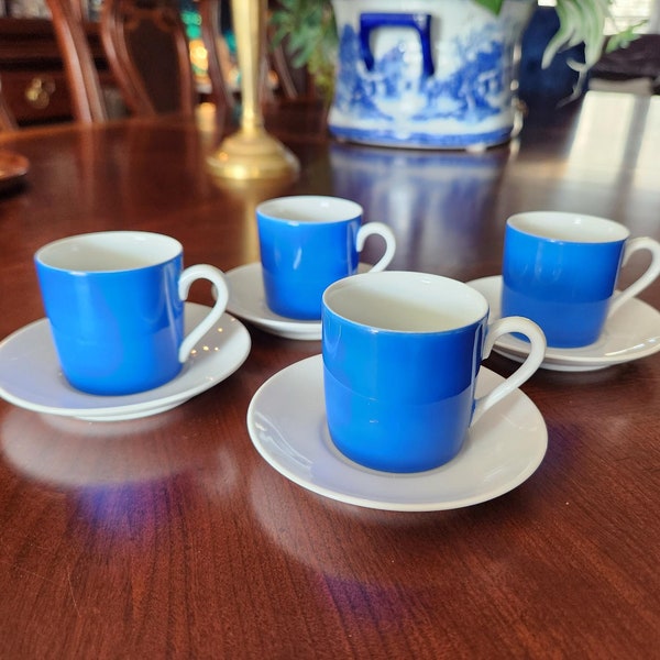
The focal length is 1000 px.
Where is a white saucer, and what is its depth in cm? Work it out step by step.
Position in the image: (366, 487)
Endpoints: (250, 432), (538, 465)
Size in the image = sqrt((538 - 250)^2 + (465 - 432)^2) = 290 px
Physical size ≈ 10.9 cm
Depth = focal length * physical size / size in the image = 1000 * 10.9 / 290 = 37.6 cm
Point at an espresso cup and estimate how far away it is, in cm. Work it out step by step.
Position in the image: (410, 367)
Endpoints: (344, 453), (468, 286)
Size in the image = sqrt((468 - 344)^2 + (453 - 286)^2) = 208 px
Physical size ≈ 7.7 cm
Depth = focal length * physical size / size in the image = 1000 * 7.7 / 208 = 37.0 cm
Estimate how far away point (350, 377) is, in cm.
36.8
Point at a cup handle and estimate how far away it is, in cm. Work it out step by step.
Position in the image: (521, 370)
Endpoints: (471, 425), (528, 319)
Size in the image = sqrt((528 - 471)^2 + (425 - 319)^2) = 120 px
Physical size ≈ 4.7 cm
Depth = focal length * physical size / size in the image = 1000 * 4.7 / 120 = 39.2 cm
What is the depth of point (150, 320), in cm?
41.7
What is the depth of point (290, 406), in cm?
40.3
